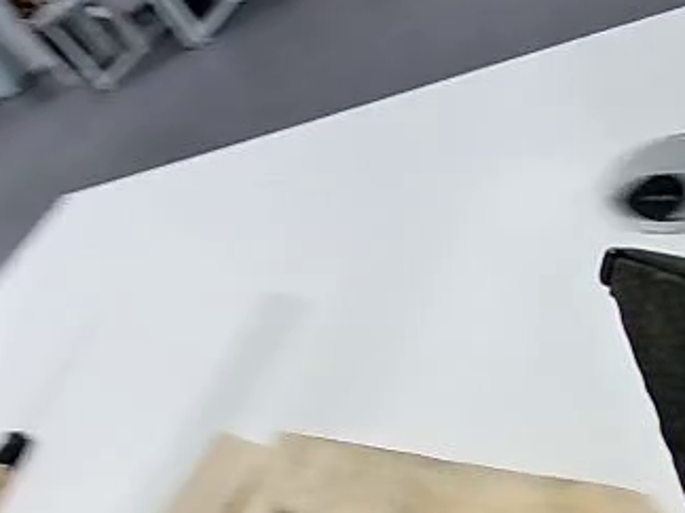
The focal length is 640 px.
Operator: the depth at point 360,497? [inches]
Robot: 8.8 in
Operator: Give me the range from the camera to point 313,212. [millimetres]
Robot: 436 mm
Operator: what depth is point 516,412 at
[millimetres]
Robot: 247 mm
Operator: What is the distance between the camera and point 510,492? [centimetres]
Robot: 19.6 cm
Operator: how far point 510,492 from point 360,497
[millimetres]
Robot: 52 mm
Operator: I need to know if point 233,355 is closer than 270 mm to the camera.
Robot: no
